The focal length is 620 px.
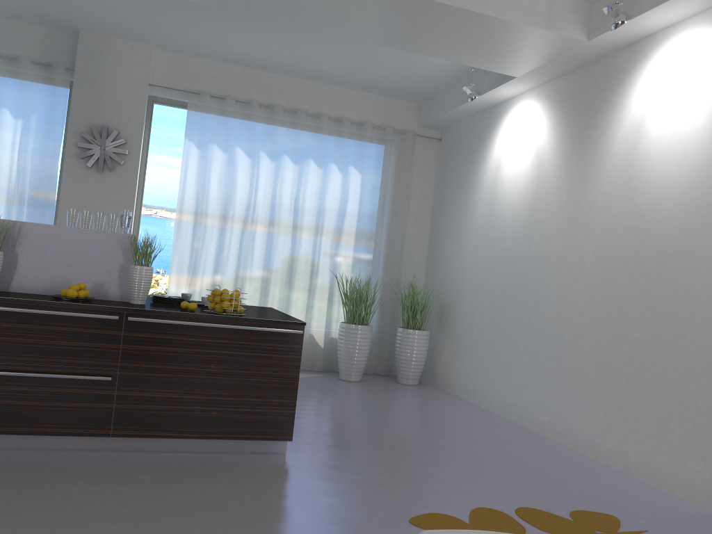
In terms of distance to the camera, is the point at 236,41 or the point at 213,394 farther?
the point at 236,41

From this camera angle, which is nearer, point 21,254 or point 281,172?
point 21,254

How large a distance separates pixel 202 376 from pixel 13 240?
147 cm

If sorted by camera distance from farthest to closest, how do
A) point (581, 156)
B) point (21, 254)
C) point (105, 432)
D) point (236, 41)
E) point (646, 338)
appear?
point (236, 41) > point (581, 156) > point (646, 338) > point (21, 254) > point (105, 432)

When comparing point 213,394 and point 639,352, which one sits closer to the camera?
point 213,394

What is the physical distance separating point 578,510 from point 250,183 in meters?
5.04

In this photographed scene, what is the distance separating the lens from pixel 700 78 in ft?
13.5

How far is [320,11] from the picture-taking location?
479 centimetres

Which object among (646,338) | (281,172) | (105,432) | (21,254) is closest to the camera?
(105,432)

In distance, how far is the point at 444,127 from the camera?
7826 mm

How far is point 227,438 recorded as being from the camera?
12.5 feet

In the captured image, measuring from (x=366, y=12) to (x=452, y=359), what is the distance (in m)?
3.91

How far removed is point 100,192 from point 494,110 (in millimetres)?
4364

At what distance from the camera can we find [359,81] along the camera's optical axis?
7318 mm

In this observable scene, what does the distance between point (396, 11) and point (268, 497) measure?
11.5 ft

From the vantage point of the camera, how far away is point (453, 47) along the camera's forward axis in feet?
17.1

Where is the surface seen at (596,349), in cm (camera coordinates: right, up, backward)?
(186, -64, -477)

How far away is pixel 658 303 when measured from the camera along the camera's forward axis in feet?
13.9

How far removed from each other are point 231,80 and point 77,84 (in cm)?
167

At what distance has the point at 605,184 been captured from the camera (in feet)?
16.0

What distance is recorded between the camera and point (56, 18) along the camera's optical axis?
6.34 m

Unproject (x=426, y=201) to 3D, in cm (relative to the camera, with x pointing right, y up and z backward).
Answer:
(92, 85, -800)

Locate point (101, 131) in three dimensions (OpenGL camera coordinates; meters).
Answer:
(-2.75, 1.46, -6.66)
